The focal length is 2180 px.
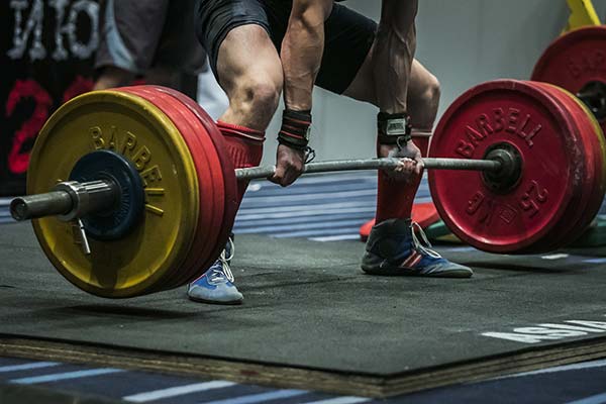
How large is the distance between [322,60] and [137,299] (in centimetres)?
103

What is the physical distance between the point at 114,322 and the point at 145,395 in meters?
0.86

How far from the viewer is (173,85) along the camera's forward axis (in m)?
9.80

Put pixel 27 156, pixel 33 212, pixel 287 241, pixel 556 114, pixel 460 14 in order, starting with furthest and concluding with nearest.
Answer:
pixel 460 14 → pixel 27 156 → pixel 287 241 → pixel 556 114 → pixel 33 212

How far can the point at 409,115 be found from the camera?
581 cm

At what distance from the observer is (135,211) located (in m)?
4.27

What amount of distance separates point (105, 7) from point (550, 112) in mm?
3230

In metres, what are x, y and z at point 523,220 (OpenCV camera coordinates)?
(0.60, 0.05, 5.92)

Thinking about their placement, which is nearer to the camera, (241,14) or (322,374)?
(322,374)

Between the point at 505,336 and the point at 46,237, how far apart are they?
3.44ft

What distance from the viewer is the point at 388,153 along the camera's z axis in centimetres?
551

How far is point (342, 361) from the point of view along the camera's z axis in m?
3.61

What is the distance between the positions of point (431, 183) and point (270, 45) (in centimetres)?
154

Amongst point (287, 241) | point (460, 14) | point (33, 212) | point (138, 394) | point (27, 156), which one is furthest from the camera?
point (460, 14)

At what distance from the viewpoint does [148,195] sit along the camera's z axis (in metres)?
4.29

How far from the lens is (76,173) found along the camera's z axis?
4.39 m

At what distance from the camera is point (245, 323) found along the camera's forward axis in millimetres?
4260

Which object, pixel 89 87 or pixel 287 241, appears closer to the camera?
pixel 287 241

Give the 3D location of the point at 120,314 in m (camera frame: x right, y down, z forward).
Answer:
(-0.37, 0.23, 4.42)

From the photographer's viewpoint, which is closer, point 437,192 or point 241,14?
point 241,14

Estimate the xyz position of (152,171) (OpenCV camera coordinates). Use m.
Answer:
(-0.29, -0.06, 4.26)

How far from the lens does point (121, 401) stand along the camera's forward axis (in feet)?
10.7

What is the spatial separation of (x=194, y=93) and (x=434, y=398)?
25.0ft
